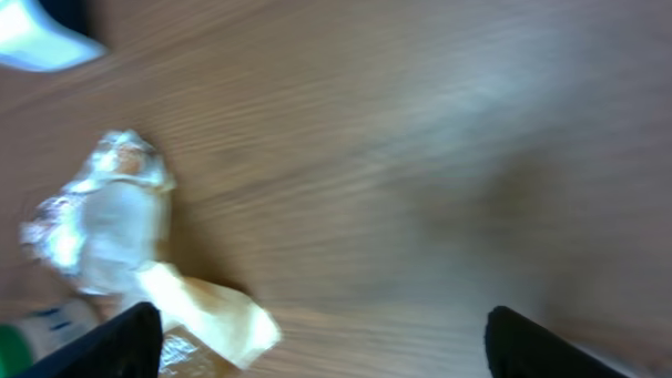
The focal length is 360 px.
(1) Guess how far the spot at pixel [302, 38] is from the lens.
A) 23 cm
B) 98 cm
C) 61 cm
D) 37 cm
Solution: A
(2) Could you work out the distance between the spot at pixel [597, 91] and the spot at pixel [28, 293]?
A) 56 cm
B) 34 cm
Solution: A
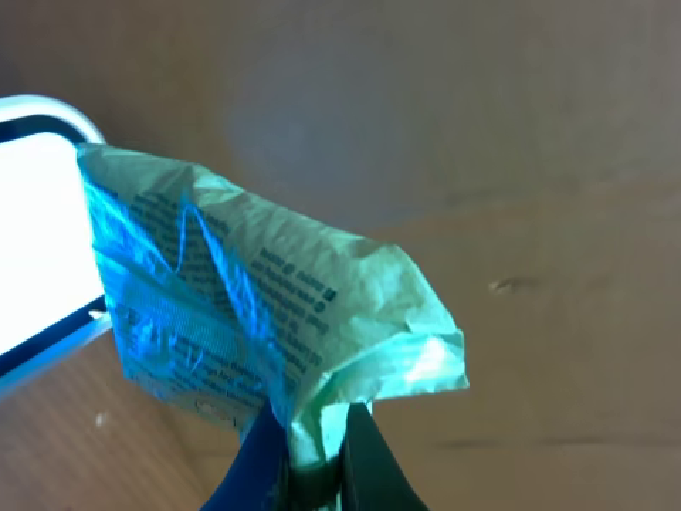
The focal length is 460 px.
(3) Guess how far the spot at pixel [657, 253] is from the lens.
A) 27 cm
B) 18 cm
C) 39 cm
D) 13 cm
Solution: B
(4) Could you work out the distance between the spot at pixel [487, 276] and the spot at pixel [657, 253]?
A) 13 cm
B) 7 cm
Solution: B
